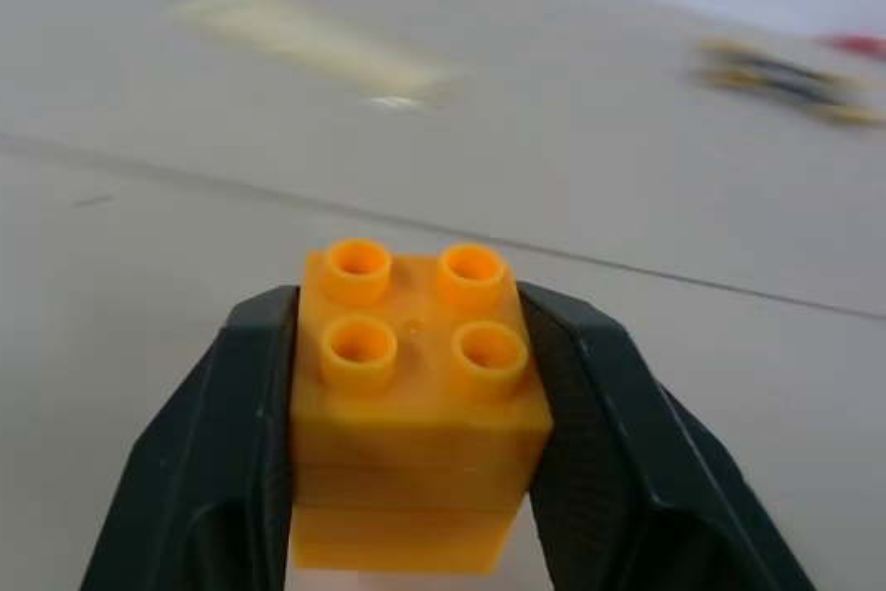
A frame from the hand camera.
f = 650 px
1. Determine the physical width of the orange-yellow cube. [mm] Tell me briefly.
In reality, the orange-yellow cube is 30mm wide.
2. What would a ruler say the orange-yellow cube is, lengthwise? [mm] Tell me briefly.
Measured along its longest side, the orange-yellow cube is about 46mm.
